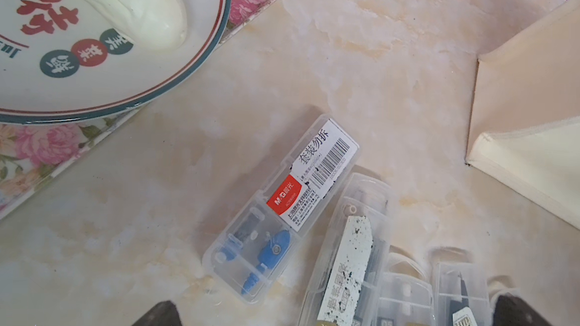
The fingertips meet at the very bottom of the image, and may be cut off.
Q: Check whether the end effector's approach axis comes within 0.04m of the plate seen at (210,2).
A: nope
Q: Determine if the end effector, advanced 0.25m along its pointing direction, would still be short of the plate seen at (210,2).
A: nope
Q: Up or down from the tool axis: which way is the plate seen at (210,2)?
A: up
